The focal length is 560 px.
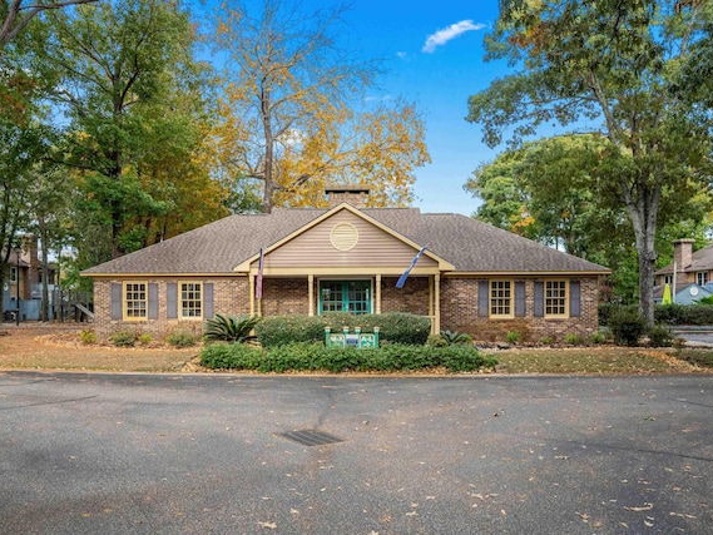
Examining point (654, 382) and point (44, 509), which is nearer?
point (44, 509)

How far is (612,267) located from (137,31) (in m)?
35.1

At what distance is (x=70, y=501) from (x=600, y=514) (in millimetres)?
4560

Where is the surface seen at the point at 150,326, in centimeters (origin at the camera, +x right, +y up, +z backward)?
(-765, -219, -2096)

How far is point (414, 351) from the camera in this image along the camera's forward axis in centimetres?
1360

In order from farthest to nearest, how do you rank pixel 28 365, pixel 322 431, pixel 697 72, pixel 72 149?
pixel 72 149 > pixel 28 365 > pixel 697 72 > pixel 322 431

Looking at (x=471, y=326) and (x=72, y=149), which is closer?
(x=471, y=326)

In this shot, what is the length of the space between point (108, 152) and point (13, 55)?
16.5 ft

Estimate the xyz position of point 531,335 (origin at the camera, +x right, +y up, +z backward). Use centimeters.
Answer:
(652, -252, -2091)

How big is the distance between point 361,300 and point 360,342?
22.8ft

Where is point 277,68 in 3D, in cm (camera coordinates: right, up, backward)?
(-421, 1063, -3004)

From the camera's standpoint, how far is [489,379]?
42.2 ft

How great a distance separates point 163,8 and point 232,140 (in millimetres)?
8499

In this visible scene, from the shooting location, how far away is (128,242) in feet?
88.5

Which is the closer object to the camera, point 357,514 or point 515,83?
point 357,514

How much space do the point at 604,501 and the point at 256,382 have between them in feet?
26.8

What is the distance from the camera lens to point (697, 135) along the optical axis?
48.6 feet

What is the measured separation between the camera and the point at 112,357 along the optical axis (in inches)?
633

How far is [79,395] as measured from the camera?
33.2 ft

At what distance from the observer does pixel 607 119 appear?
21.2m

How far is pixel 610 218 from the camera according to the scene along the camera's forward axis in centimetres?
2772

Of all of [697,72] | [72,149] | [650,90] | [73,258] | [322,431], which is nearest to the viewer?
[322,431]

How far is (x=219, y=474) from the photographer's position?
5.71 m
